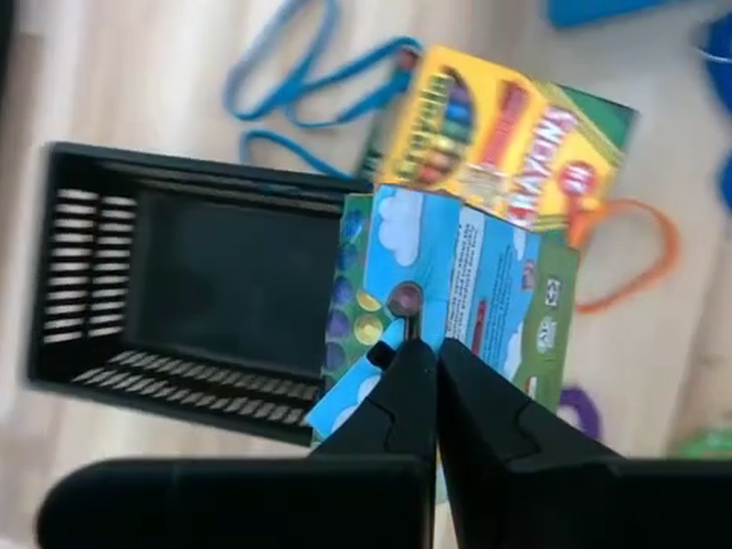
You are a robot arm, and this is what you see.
Is the black tray at (180, 298) located more distant from the camera compared to the surface at (661, 104)? Yes or no? Yes.
How much depth separates the crayon box at (510, 145) from the surface at (288, 302)? 47 millimeters.
Does the surface at (505, 450) sit beyond the 140 millimeters mark from the camera? Yes or no? No.
Estimate how far from the lens the surface at (366, 429) is. 66 millimeters.
does the surface at (81, 116) sit closer to the lens than the surface at (330, 508) does
Yes or no? No.
Could you tell me how far apart the surface at (366, 429) and the crayon box at (510, 145) really are? 177 millimeters.
